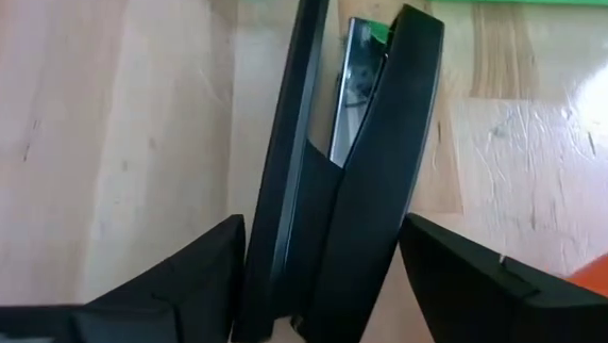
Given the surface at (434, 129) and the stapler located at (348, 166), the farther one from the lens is the surface at (434, 129).
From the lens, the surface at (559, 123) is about 142mm away.
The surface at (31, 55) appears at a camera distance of 130mm.
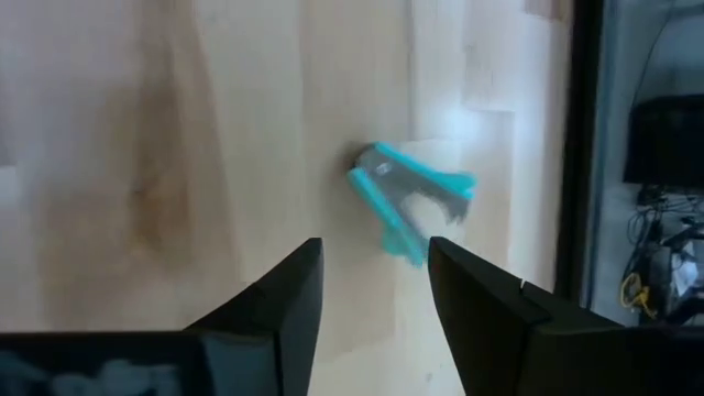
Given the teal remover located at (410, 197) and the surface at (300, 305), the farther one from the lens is the teal remover located at (410, 197).
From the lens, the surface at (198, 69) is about 118mm away.
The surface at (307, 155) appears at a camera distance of 141mm.
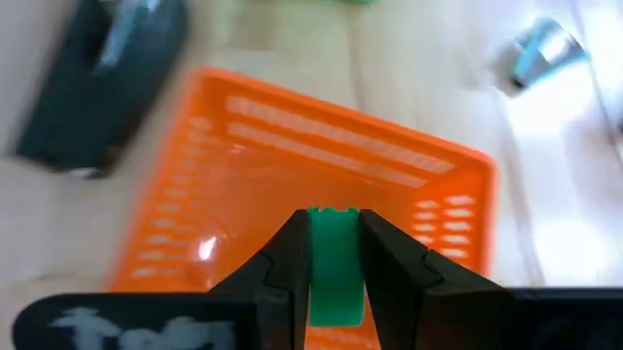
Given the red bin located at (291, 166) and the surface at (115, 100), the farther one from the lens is the red bin located at (291, 166).
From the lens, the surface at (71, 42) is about 158mm away.
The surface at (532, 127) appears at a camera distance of 237mm.
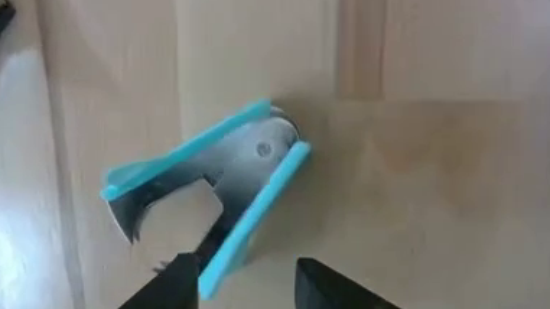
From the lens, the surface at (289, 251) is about 136mm away.
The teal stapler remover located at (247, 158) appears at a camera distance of 123mm.
